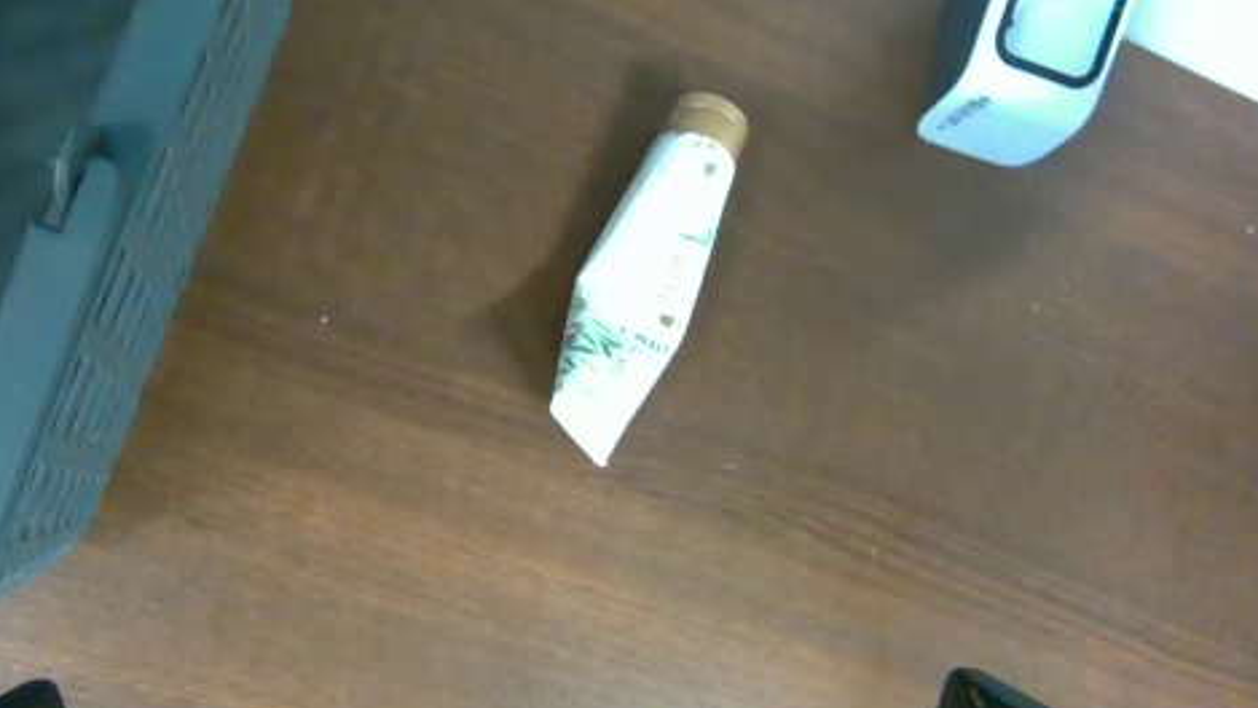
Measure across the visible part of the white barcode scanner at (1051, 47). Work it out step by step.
Physical size ≈ 10.4 cm
Edges: (945, 10), (1110, 68)
Size in the image = √((1110 − 945)² + (68 − 10)²) = 175 px
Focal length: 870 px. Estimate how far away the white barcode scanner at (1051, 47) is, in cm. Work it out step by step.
Depth = focal length × physical size ÷ size in the image = 870 × 10.4 ÷ 175 = 51.7 cm
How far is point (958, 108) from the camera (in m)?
0.539
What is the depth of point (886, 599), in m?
0.526
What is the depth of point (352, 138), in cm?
49.5
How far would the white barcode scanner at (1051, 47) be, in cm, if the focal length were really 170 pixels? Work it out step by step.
Depth = focal length × physical size ÷ size in the image = 170 × 10.4 ÷ 175 = 10.1 cm
